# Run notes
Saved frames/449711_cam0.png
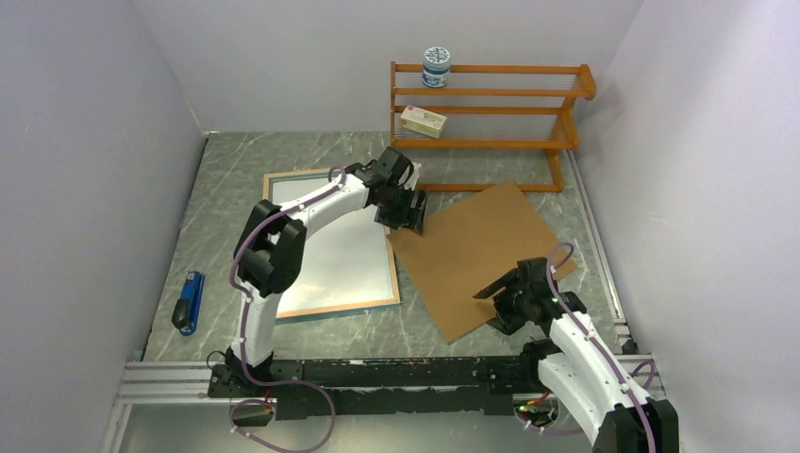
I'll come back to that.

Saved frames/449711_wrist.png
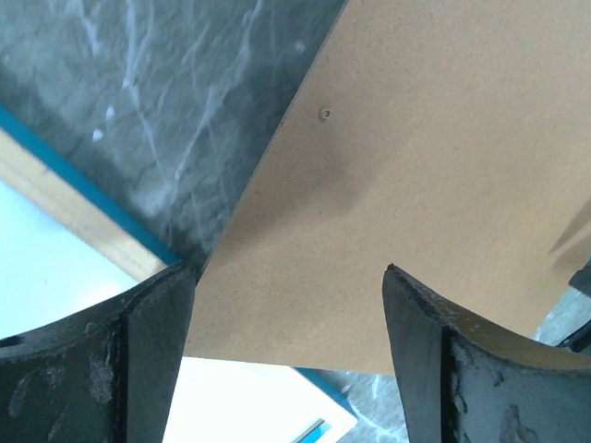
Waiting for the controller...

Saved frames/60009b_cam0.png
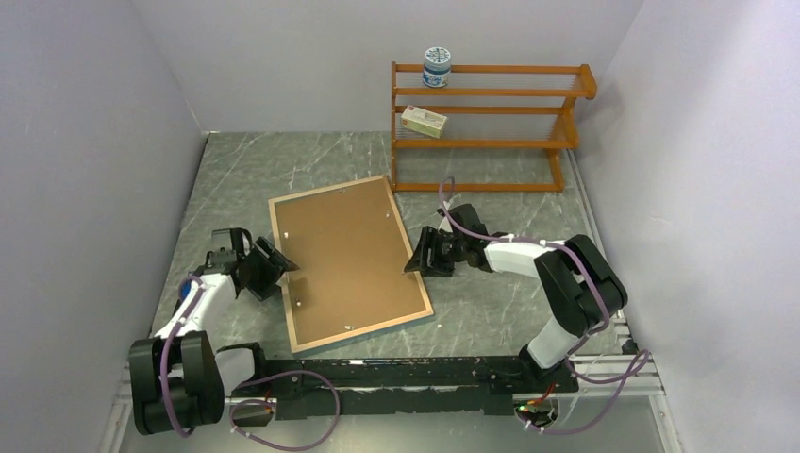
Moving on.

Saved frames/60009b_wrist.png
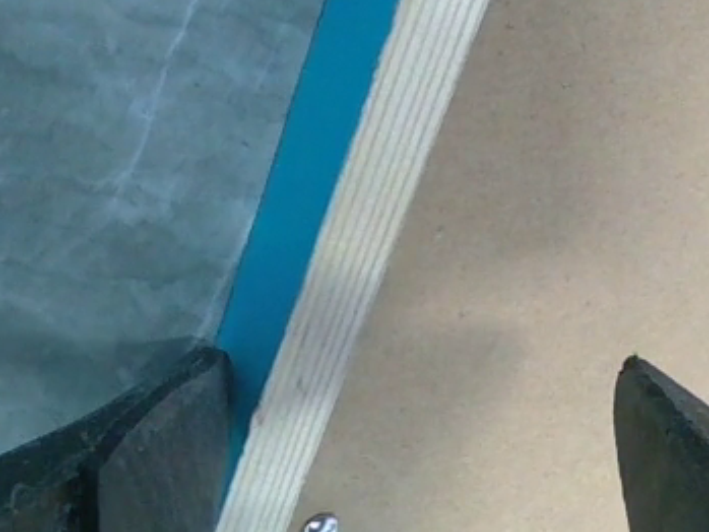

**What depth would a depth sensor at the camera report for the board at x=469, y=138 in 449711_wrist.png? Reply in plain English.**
The distance between the camera and the board at x=469, y=138 in 449711_wrist.png comes out to 20.9 cm.

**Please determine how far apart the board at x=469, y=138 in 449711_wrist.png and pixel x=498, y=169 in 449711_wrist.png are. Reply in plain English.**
The direct distance between the board at x=469, y=138 in 449711_wrist.png and pixel x=498, y=169 in 449711_wrist.png works out to 3.5 cm.

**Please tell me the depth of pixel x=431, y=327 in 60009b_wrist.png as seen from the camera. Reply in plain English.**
The estimated depth of pixel x=431, y=327 in 60009b_wrist.png from the camera is 17.1 cm.

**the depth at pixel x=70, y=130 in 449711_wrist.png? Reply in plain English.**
The range from the camera to pixel x=70, y=130 in 449711_wrist.png is 15.9 cm.

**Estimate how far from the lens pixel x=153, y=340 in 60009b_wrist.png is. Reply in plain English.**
Pixel x=153, y=340 in 60009b_wrist.png has a depth from the camera of 15.6 cm.

